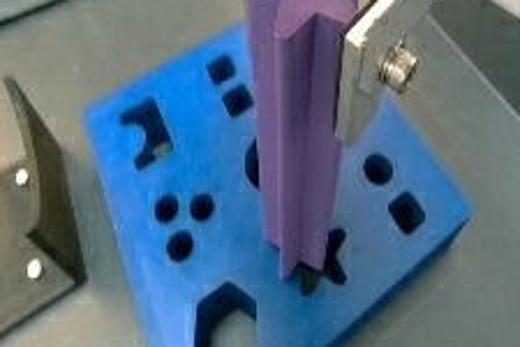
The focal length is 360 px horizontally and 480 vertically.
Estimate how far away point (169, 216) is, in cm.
28.7
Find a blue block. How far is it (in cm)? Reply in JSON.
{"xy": [183, 130], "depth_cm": 29.8}
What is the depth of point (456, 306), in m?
0.284
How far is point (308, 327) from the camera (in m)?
0.231
